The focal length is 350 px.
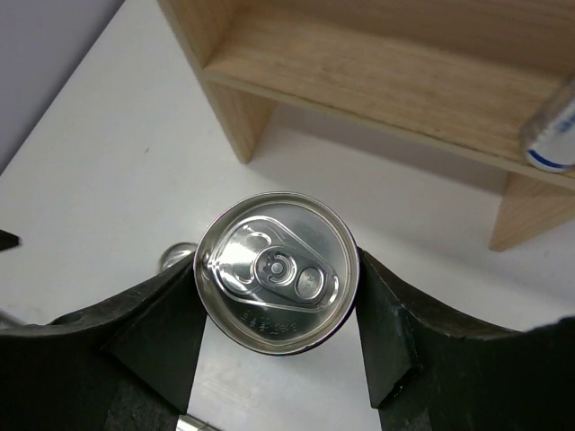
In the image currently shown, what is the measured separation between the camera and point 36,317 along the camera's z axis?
1.660 feet

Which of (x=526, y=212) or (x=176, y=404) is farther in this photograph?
(x=526, y=212)

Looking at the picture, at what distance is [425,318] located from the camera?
0.076 meters

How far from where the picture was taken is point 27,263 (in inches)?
21.05

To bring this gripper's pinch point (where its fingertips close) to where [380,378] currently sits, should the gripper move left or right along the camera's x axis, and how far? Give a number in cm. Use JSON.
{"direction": "right", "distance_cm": 2.9}

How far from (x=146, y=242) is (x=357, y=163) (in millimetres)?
338

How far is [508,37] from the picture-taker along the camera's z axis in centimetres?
33.2

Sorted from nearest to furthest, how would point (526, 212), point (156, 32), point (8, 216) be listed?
point (526, 212) → point (8, 216) → point (156, 32)

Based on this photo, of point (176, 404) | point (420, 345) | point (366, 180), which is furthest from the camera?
point (366, 180)

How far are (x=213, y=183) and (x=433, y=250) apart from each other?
338 millimetres

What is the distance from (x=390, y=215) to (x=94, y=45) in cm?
63.0

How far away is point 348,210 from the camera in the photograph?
1.685 ft

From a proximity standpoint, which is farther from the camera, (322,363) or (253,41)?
(322,363)

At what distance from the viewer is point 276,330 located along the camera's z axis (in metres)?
0.112

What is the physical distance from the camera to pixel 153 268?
0.513 meters

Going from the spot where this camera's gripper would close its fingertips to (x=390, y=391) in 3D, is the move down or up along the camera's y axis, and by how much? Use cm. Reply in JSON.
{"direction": "down", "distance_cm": 2.6}

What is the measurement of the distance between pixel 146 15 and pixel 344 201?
1.752 feet

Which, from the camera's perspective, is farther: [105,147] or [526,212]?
[105,147]

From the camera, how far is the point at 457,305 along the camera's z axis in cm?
46.0

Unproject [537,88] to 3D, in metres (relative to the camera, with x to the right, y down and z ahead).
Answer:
(0.217, -0.112, 0.312)

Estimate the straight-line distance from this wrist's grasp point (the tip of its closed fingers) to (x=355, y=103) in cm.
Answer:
21.9

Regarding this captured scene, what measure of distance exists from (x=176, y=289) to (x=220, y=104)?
34.4 centimetres

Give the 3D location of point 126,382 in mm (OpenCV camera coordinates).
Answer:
(-36, 36, 75)

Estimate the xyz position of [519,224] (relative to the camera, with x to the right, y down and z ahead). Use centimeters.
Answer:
(26.6, 1.2, 41.3)

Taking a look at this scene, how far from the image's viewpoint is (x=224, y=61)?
1.151ft

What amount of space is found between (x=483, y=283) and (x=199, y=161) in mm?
450

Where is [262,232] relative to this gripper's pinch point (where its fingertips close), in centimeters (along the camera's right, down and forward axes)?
(-0.5, -1.2, -3.0)
